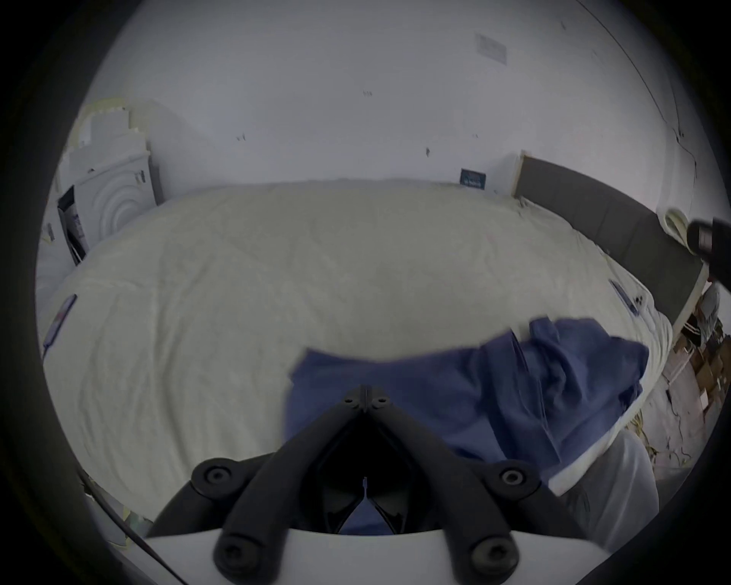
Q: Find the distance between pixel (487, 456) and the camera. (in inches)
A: 4.6
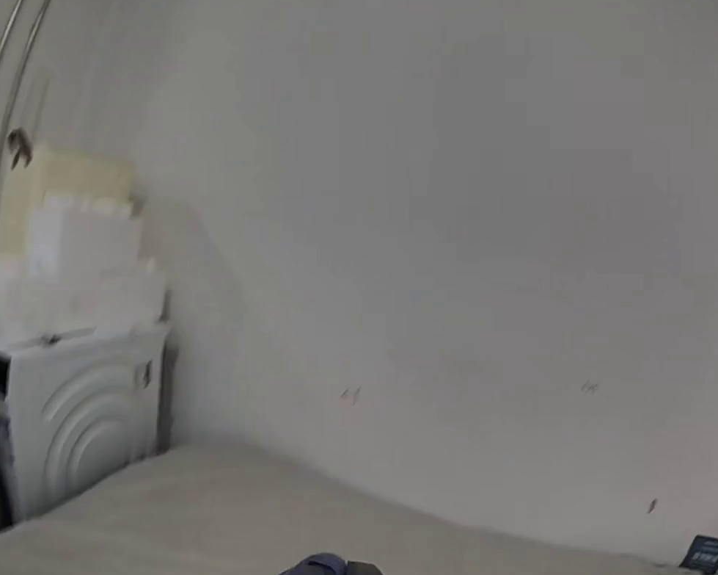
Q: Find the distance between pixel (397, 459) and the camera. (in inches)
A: 44.2
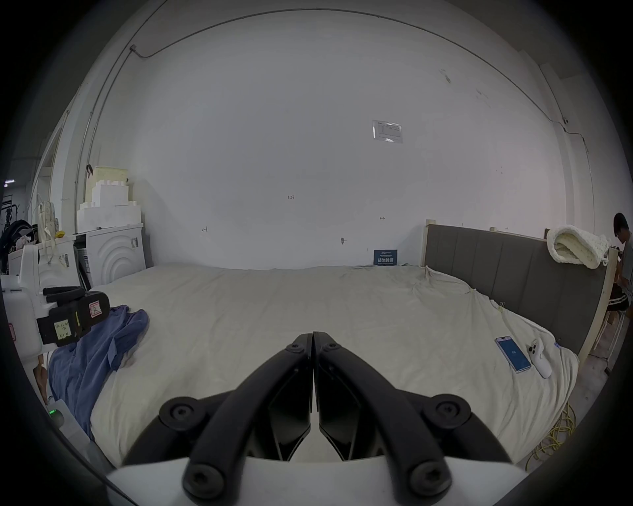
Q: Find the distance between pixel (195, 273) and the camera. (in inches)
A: 39.8
